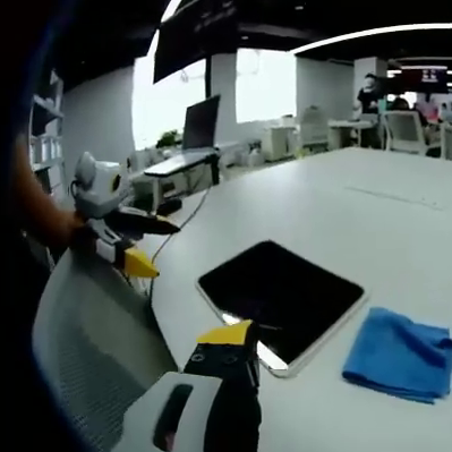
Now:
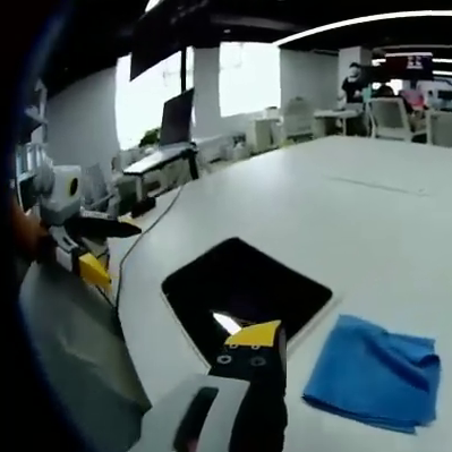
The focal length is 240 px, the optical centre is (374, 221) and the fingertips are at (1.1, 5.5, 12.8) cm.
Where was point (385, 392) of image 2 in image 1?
[410, 369]
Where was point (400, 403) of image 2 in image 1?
[422, 378]
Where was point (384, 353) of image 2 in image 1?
[410, 337]
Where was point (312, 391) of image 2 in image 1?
[350, 368]
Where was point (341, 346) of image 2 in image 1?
[373, 332]
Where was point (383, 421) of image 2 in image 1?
[408, 393]
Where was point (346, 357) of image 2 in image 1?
[378, 341]
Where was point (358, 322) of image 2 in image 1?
[387, 313]
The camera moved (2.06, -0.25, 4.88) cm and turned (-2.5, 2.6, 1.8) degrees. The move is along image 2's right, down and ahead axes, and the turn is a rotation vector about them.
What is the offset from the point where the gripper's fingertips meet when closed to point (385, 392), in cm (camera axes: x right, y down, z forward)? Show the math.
Match in image 1: (410, 369)
Lens distortion: too large to triangulate
Depth ≈ 15.1 cm
Right of the camera ≈ 0.9 cm
Down from the camera ≈ 13.2 cm
From the fingertips = (right, down, depth) − fingertips = (0.9, 13.2, 15.1) − (1.1, 5.5, 12.8) = (-0.2, 7.7, 2.3) cm
Between the fingers? no
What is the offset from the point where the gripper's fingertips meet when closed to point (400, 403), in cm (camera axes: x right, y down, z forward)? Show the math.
Match in image 1: (422, 378)
Lens distortion: too large to triangulate
Depth ≈ 14.2 cm
Right of the camera ≈ 2.0 cm
Down from the camera ≈ 13.8 cm
From the fingertips = (right, down, depth) − fingertips = (2.0, 13.8, 14.2) − (1.1, 5.5, 12.8) = (0.9, 8.3, 1.4) cm
Between the fingers? no
